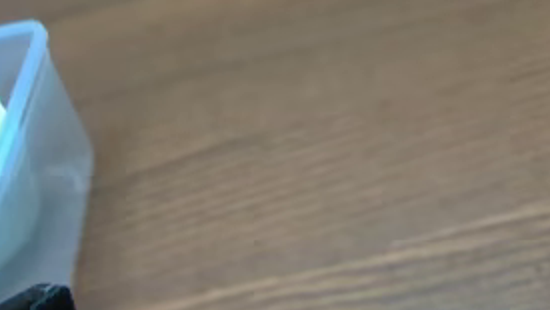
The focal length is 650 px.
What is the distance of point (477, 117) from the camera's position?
0.389m

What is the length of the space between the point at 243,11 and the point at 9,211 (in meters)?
0.298

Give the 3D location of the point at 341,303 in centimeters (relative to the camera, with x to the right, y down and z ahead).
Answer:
(3.3, 7.2, 32.4)

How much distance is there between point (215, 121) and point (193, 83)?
58mm

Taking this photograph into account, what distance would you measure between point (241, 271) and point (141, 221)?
8.3 centimetres

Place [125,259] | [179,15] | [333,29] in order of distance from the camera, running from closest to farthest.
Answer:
1. [125,259]
2. [333,29]
3. [179,15]

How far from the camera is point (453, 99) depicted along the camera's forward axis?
0.408m

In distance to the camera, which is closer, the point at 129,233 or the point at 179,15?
the point at 129,233

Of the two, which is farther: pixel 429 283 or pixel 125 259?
pixel 125 259

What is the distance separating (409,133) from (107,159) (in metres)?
0.207

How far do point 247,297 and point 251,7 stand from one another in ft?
0.987

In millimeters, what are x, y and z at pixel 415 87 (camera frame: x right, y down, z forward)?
(94, -45, 427)

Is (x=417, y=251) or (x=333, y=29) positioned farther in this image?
(x=333, y=29)

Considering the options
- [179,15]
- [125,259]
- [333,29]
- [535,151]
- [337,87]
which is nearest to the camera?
[535,151]

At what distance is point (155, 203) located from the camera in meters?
0.416

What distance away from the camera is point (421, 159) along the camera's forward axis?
0.377m

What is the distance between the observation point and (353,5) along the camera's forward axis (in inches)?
20.69

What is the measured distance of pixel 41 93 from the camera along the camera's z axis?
38.3cm

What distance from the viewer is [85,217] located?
1.398 feet

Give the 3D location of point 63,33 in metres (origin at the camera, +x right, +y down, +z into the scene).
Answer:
(-0.192, -0.114, 0.624)

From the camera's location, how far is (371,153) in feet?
1.287

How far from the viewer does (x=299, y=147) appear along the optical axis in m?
0.416
